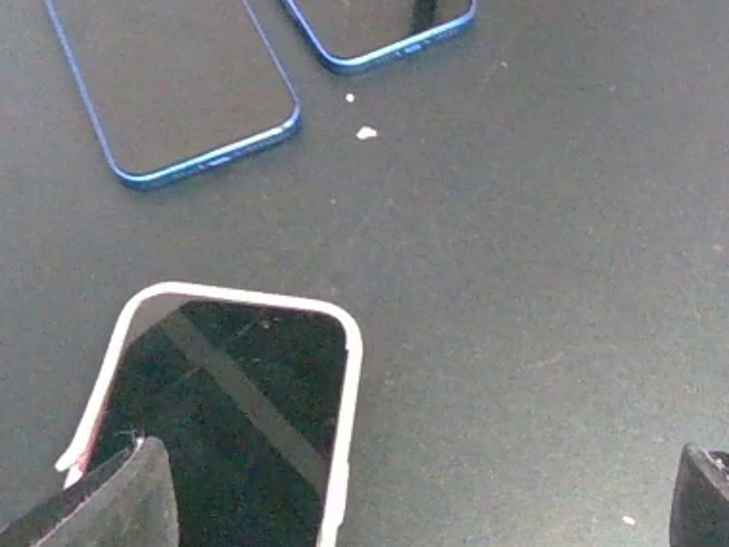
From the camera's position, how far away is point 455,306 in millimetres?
256

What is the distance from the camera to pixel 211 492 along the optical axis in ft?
0.72

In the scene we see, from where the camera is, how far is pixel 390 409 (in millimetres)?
241

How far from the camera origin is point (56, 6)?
0.30 metres

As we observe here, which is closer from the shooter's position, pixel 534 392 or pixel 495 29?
pixel 534 392

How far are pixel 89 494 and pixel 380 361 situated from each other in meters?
0.17

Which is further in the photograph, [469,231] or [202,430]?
[469,231]

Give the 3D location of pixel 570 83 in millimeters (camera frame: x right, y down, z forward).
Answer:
(84, -77, 299)

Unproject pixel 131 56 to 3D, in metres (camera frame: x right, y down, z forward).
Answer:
(-0.090, -0.084, 0.294)

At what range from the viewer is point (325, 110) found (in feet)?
0.95

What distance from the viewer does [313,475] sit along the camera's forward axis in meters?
0.22

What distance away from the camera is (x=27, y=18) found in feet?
1.00

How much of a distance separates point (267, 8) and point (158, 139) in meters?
0.08

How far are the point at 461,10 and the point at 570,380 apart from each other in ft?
0.52

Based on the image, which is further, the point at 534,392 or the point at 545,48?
the point at 545,48

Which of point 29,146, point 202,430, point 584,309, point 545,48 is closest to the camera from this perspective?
point 202,430

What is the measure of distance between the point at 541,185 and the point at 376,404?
0.339ft

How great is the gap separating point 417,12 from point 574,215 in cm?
10.7

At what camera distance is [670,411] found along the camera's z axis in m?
0.24

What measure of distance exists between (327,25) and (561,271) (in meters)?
0.14

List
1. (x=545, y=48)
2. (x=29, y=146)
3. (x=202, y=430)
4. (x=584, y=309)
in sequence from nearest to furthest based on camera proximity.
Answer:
(x=202, y=430) < (x=584, y=309) < (x=29, y=146) < (x=545, y=48)

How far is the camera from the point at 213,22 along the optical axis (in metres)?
0.30

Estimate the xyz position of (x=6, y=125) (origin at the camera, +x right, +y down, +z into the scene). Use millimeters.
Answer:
(-131, -54, 282)
